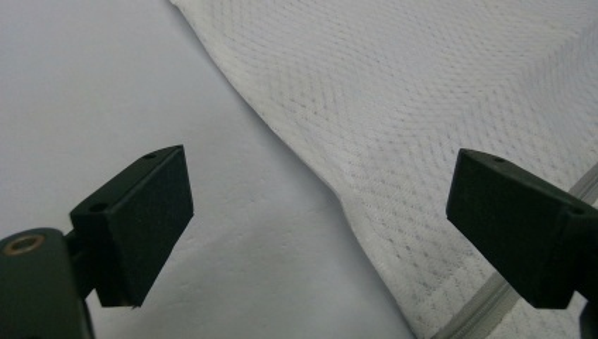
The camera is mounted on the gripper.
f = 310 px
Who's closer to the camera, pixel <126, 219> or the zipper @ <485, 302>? pixel <126, 219>
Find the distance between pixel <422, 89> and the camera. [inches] approximately 7.1 in
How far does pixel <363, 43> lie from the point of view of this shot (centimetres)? approximately 19.7 cm
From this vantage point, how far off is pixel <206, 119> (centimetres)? approximately 16.0 cm
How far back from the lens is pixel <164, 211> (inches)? approximately 3.3 in
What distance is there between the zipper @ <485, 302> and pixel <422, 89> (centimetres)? approximately 11.7 cm
